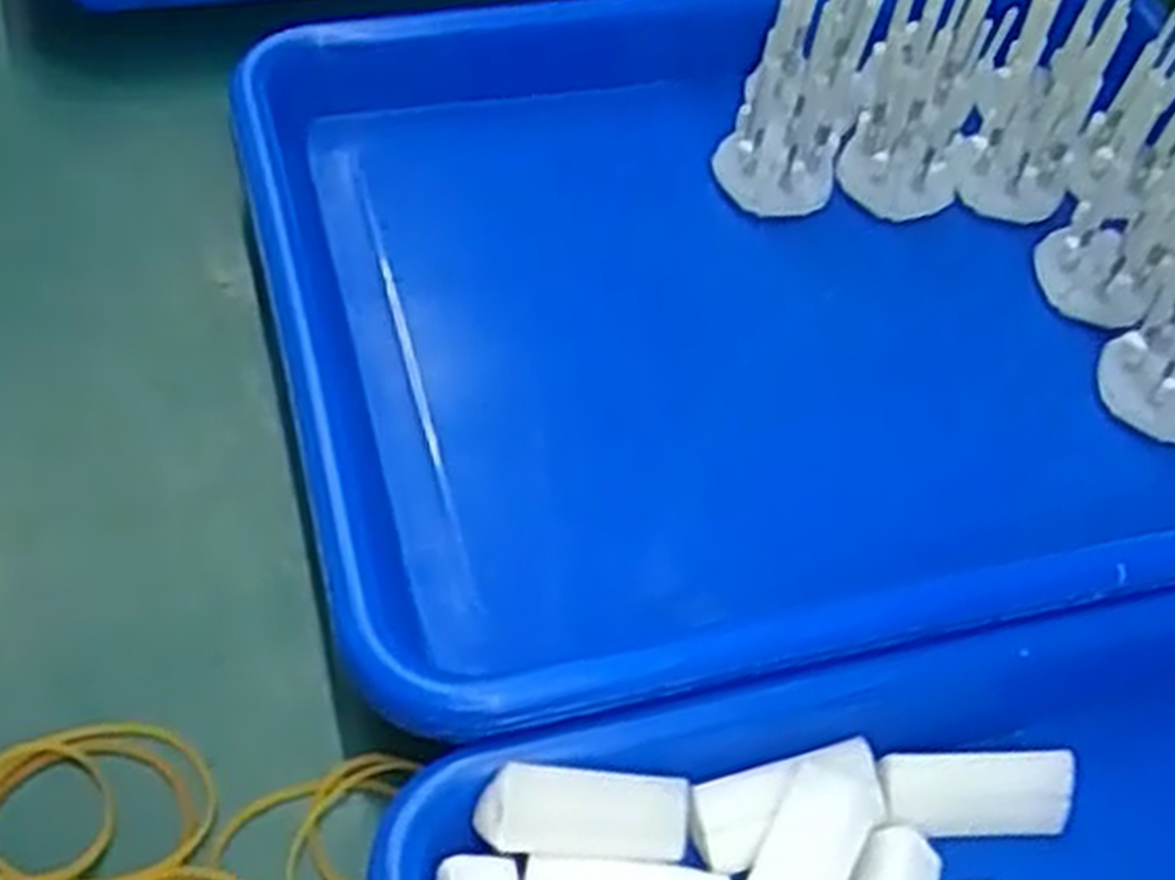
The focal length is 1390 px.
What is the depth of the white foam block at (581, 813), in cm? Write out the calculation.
Edges: (475, 806), (689, 821)
Physical size ≈ 4.7 cm
Size in the image = √((689 - 475)² + (821 - 806)²) = 215 px
Distance = focal length · physical size / size in the image = 1390 · 4.7 / 215 = 30.4 cm
